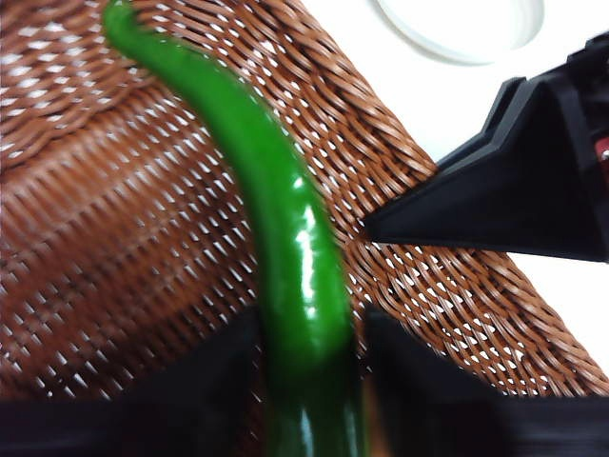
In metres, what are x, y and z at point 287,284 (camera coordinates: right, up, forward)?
(-0.006, -0.015, 0.117)

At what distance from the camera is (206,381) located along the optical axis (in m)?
0.085

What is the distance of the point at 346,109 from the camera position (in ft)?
0.697

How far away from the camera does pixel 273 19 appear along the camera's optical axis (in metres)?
0.206

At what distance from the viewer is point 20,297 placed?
179 millimetres

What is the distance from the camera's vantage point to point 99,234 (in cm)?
19.1

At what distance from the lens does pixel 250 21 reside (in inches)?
8.20

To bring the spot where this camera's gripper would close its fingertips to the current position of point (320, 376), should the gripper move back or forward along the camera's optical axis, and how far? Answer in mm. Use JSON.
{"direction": "back", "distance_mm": 20}

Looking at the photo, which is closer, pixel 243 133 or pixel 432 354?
pixel 432 354

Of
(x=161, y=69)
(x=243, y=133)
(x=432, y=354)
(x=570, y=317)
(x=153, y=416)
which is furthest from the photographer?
(x=570, y=317)

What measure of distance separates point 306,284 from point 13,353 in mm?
135

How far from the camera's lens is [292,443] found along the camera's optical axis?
0.110m

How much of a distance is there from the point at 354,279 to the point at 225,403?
13.3 cm

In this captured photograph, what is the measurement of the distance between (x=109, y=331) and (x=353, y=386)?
11.6 centimetres

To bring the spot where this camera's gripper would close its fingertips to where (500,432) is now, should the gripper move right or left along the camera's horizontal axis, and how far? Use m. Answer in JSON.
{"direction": "right", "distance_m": 0.024}

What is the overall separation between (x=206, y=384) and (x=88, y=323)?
12.2 cm

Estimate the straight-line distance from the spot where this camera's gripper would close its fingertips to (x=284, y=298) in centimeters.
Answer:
2.0

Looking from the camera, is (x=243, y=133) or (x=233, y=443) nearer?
(x=233, y=443)

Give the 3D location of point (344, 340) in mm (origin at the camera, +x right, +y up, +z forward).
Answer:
(9, -30, 117)

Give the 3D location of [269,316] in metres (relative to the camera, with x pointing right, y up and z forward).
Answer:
(-0.011, -0.024, 0.118)

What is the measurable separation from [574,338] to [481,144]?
107mm

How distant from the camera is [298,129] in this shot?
0.714 feet

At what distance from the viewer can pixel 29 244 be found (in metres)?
0.185

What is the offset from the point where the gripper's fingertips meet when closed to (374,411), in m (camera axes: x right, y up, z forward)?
(0.022, -0.036, 0.016)

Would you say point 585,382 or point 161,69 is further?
point 585,382

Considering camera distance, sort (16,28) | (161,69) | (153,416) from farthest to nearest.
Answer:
(16,28)
(161,69)
(153,416)

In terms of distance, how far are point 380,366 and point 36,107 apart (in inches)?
7.33
